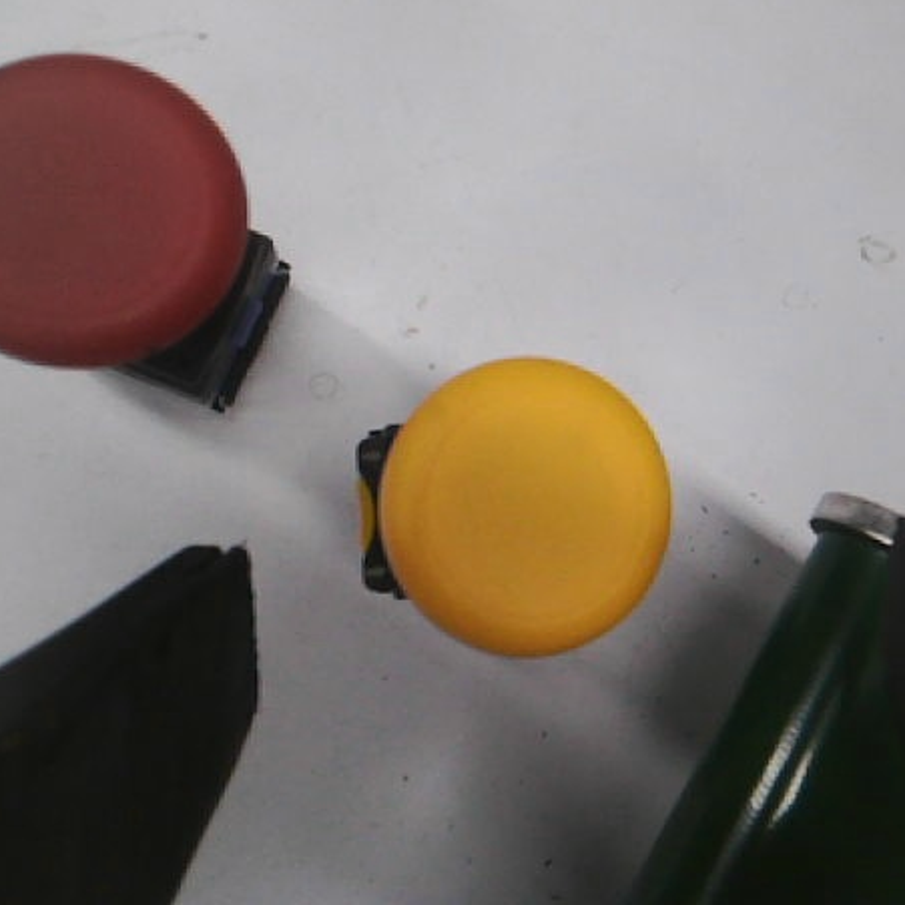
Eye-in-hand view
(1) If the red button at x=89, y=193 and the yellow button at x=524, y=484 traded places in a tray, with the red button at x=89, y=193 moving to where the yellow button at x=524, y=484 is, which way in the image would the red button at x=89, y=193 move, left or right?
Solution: right
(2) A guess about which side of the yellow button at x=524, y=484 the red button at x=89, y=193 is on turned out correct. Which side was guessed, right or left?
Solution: left
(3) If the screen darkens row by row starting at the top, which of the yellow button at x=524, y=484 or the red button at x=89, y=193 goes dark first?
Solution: the red button
